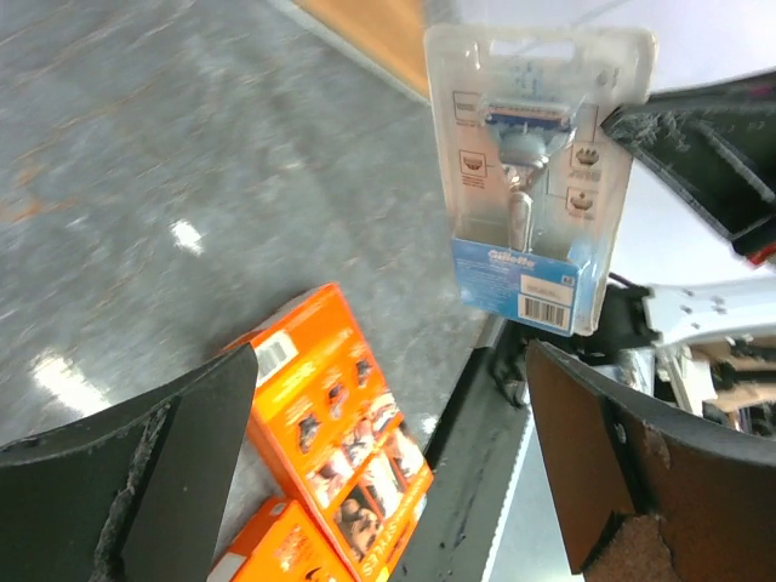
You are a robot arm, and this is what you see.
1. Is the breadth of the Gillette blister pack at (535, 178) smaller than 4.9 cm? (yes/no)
No.
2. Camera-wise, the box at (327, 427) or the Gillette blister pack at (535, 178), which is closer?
The Gillette blister pack, it seems.
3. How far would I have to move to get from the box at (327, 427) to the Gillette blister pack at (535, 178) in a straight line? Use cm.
Around 18.9 cm, point to point.
